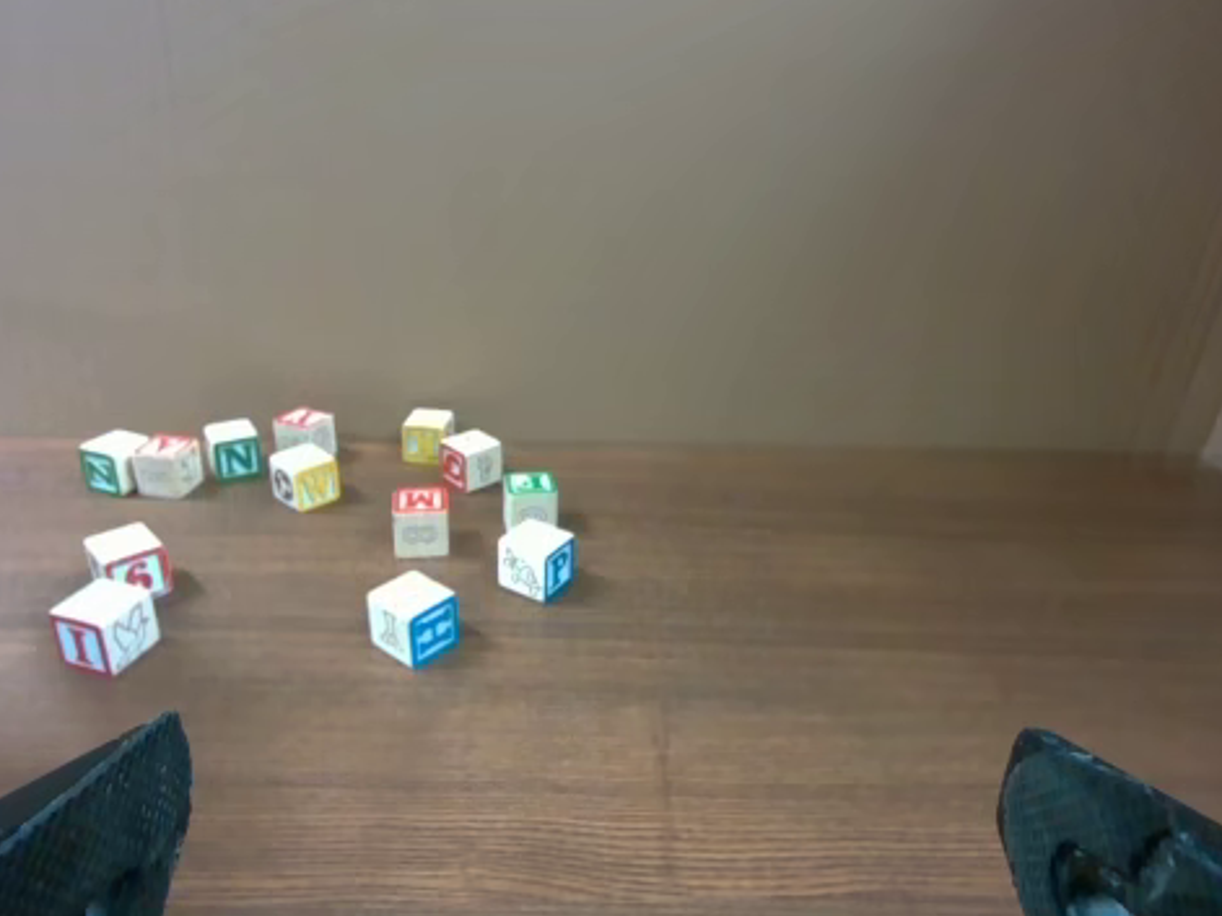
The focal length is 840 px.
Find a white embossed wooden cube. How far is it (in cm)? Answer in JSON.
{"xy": [416, 502], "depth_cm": 48.5}
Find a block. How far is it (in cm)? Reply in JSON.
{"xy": [411, 603], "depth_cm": 39.4}
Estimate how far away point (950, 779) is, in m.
0.349
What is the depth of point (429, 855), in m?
0.304
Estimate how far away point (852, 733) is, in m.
0.372
